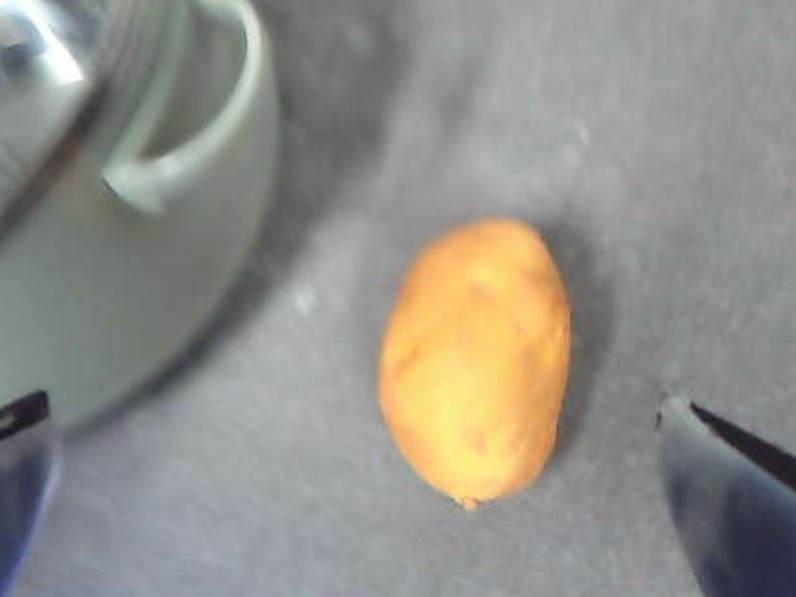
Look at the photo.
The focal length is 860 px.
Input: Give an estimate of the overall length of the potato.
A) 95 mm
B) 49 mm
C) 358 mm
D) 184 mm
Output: A) 95 mm
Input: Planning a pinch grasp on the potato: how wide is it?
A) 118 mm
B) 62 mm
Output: B) 62 mm
